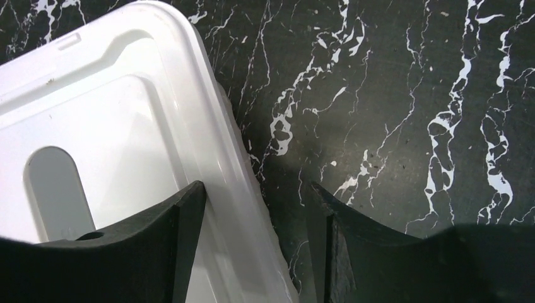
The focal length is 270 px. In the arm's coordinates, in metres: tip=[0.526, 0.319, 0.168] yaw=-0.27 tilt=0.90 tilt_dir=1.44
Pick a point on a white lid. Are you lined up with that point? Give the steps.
White lid: at (110, 96)
Spot straight below the gripper: (253, 186)
Offset right in the image ≈ -0.078 m
Offset up in the image ≈ 0.050 m
Image right, in the arm's axes = (cos(yaw), sin(yaw)) = (cos(-0.27), sin(-0.27)) = (0.964, -0.267)
Image up, in the arm's axes = (-sin(yaw), cos(yaw)) = (0.267, 0.964)
Move = offset right × image right + offset up × image up = -0.078 × (0.964, -0.267) + 0.050 × (0.267, 0.964) = (-0.062, 0.069) m
New position = tip + move = (0.526, 0.319) + (-0.062, 0.069) = (0.464, 0.388) m
Length of the move = √((-0.062)² + 0.069²) = 0.093 m
Lined up (within 0.02 m)? 0.093 ≥ 0.02, so no
